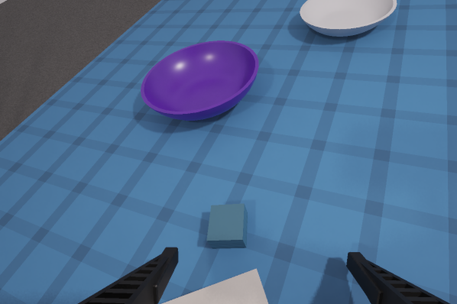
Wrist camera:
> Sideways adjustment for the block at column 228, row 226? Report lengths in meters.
left by 0.019 meters
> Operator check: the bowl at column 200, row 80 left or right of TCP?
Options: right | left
left
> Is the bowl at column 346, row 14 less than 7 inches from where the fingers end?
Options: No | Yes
No
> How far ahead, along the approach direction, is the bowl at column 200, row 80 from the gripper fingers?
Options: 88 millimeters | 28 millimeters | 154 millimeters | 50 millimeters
154 millimeters
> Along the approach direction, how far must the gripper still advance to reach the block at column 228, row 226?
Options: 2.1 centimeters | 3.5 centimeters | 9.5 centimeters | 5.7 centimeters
2.1 centimeters
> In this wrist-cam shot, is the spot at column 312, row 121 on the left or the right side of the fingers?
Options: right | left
right
